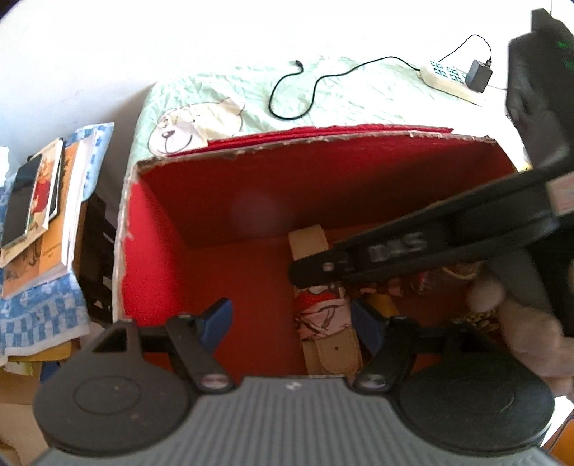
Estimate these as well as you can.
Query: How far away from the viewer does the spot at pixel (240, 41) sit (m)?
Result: 0.399 m
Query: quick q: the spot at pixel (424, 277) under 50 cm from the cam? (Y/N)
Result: Y
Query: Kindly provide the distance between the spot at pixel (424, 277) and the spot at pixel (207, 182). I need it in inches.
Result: 7.5 in
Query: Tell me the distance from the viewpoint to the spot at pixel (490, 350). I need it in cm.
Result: 6.9 cm
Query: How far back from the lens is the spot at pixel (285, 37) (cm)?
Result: 41.5 cm
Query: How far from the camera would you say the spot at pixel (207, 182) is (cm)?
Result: 16.9 cm
